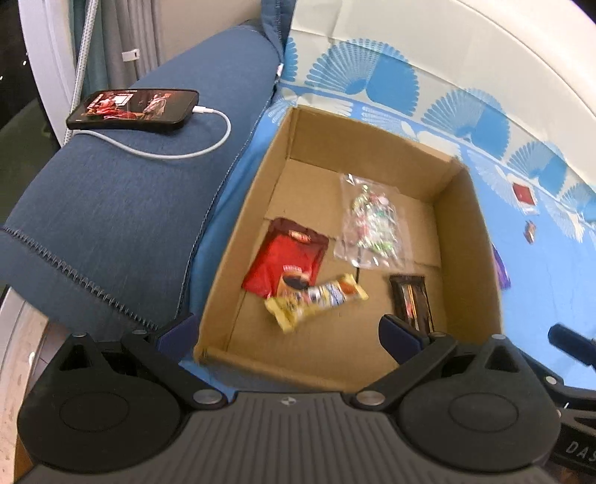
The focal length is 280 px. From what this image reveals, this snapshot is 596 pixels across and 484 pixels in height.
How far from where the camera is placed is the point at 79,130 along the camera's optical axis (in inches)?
8.98

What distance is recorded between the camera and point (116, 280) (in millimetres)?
197

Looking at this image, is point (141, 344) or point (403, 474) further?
point (141, 344)

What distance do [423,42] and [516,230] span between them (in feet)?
1.578

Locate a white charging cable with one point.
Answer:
(228, 129)

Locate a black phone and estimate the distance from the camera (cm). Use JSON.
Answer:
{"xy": [133, 109], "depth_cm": 24.6}

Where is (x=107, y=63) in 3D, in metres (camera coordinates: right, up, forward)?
(-0.498, 0.503, 0.496)

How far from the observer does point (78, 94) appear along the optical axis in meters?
0.428

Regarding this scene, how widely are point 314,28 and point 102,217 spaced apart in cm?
57.0

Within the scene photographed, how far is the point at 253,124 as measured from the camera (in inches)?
18.02

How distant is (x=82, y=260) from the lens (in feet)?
0.583

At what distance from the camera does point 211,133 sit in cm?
29.3

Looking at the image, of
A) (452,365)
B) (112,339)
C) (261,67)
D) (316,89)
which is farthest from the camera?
(316,89)

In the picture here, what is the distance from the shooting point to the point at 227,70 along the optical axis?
375 millimetres

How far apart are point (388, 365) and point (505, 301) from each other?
0.291 m

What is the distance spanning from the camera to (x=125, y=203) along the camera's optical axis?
0.708 ft

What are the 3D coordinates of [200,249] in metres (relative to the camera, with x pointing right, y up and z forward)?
(-0.116, -0.001, 0.344)

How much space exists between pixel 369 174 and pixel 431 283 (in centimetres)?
19.7

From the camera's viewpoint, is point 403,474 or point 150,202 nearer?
point 403,474
